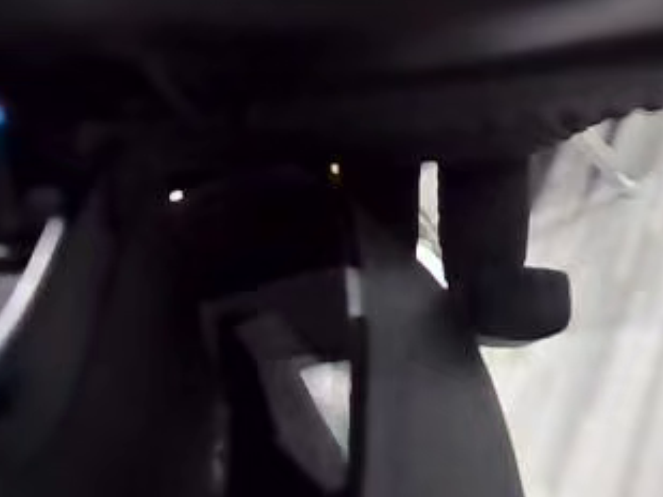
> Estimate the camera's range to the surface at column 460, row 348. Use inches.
3.1
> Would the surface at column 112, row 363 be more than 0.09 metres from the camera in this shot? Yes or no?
No
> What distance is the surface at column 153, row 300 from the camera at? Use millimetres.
66
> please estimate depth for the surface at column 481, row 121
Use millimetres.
67
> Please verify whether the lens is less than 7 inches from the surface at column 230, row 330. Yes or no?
Yes
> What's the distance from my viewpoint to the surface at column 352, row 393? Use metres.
0.062
